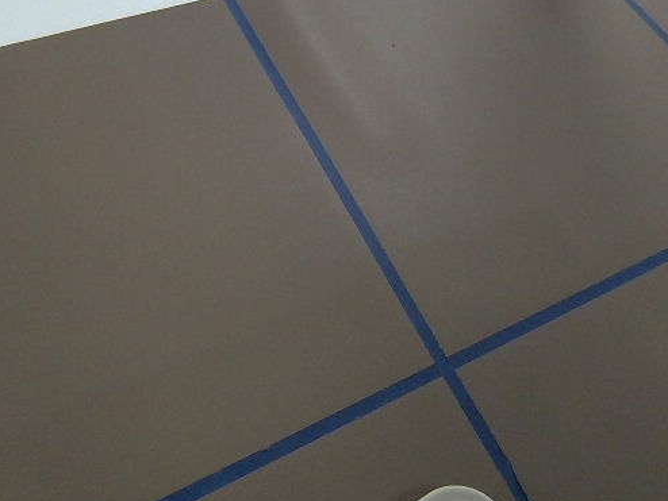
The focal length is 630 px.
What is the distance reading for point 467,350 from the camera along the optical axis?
1.465ft

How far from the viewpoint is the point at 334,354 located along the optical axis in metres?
0.435

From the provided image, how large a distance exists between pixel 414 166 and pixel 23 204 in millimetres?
300

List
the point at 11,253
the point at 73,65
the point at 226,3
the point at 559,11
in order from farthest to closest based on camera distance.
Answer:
the point at 559,11, the point at 226,3, the point at 73,65, the point at 11,253

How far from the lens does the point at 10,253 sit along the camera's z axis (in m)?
0.442

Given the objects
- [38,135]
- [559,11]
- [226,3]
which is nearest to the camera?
[38,135]

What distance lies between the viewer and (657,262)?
0.500 m

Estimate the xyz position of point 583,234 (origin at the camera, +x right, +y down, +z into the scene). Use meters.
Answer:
(0.201, -0.013, 0.504)

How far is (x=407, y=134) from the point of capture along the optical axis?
533mm

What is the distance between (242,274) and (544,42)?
38.1 centimetres

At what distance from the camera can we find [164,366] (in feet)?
1.371

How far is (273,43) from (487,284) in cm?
28.6

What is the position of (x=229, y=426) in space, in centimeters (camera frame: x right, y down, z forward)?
(-6.6, 11.1, 40.4)

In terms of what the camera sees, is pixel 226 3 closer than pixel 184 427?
No

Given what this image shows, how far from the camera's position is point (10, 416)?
0.393 metres

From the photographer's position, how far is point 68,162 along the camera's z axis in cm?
48.2

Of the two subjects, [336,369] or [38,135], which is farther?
[38,135]

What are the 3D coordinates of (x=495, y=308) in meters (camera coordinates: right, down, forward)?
(0.119, 0.043, 0.464)

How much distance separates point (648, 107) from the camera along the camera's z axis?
58.0 cm

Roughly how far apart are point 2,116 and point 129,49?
0.118 m

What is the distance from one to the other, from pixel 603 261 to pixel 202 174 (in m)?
0.323

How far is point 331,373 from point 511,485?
0.444 ft

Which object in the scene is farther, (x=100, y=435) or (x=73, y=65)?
(x=73, y=65)
